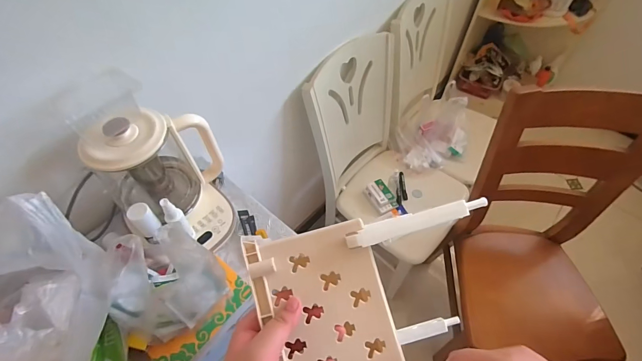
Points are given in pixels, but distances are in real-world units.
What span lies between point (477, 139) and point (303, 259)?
50.55 inches

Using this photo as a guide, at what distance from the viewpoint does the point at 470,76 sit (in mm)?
2081

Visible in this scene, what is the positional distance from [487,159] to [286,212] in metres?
0.719

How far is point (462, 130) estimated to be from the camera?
1.409m

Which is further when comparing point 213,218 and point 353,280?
point 213,218

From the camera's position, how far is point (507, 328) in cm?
100.7

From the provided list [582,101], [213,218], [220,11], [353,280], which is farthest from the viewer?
[220,11]

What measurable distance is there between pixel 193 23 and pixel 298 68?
0.345 meters

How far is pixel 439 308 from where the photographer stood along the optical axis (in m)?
1.434

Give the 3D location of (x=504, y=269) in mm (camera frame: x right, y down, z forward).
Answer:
(627, 304, 1139)

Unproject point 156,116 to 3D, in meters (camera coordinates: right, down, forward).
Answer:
(-0.258, -0.099, 0.523)

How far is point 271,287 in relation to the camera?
1.056 feet

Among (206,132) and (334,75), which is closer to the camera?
(206,132)

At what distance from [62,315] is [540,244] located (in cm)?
134.9

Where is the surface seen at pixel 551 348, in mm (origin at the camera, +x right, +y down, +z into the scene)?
(664, 484, 964)

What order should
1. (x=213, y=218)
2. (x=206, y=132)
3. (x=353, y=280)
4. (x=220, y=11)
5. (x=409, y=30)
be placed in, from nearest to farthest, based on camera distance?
(x=353, y=280) < (x=206, y=132) < (x=213, y=218) < (x=220, y=11) < (x=409, y=30)

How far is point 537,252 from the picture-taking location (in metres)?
1.175

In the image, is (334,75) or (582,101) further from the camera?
(334,75)

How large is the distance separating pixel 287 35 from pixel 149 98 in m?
0.440

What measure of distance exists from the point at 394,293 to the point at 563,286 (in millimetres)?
578

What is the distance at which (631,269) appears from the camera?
5.092 ft

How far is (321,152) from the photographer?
112.8 cm

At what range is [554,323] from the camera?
39.95 inches
